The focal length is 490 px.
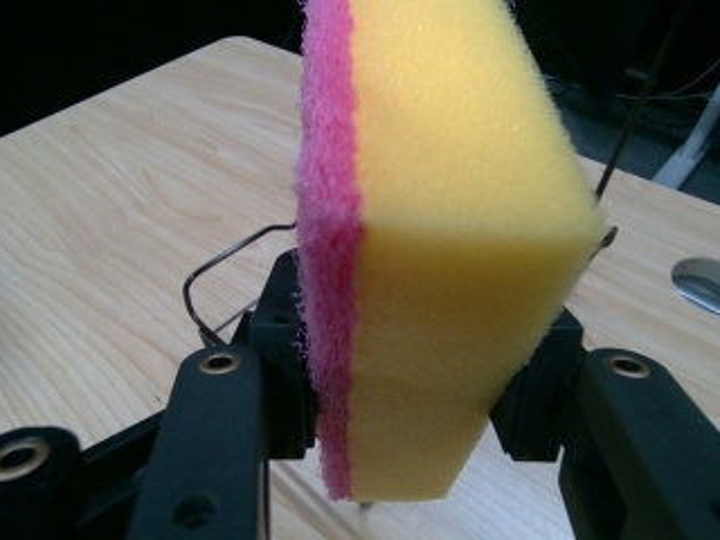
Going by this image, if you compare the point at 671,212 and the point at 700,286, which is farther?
the point at 671,212

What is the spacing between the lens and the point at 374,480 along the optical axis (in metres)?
0.099

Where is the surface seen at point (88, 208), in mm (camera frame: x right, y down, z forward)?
(-210, -48, 374)

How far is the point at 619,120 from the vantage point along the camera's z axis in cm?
163.7

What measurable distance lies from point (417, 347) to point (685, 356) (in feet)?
0.913

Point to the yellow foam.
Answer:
(453, 223)

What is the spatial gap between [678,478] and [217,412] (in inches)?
2.10

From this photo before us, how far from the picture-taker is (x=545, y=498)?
0.225m

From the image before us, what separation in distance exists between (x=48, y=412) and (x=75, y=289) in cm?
8.9

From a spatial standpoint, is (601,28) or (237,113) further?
(601,28)

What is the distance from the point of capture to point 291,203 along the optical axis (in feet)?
1.220

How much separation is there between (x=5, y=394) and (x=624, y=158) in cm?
171.0

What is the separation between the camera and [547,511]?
0.222 meters

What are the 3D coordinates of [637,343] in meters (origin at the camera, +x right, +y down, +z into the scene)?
(0.159, 0.042, 0.281)

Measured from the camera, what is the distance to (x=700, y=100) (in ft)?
5.436

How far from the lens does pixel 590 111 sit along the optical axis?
1684 millimetres

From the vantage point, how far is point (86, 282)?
1.056 ft

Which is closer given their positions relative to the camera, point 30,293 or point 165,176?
point 30,293
